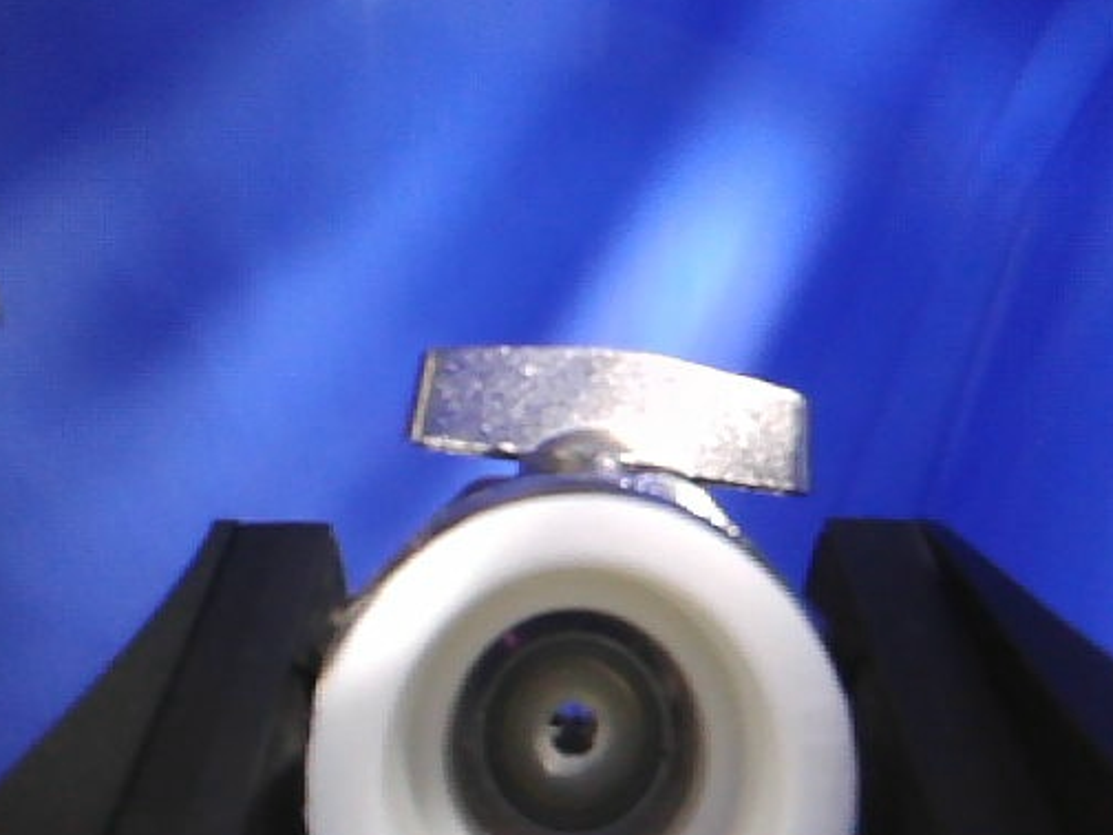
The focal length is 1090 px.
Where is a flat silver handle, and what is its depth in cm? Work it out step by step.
Location: (615, 418)
Edges: (417, 387), (807, 435)
Size in the image = sqrt((807 - 417)**2 + (435 - 387)**2) = 393 px
Physical size ~ 4.5 cm
Distance = focal length * physical size / size in the image = 1090 * 4.5 / 393 = 12.5 cm
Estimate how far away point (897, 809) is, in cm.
7.6
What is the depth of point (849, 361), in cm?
35.9
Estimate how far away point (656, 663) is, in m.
0.093
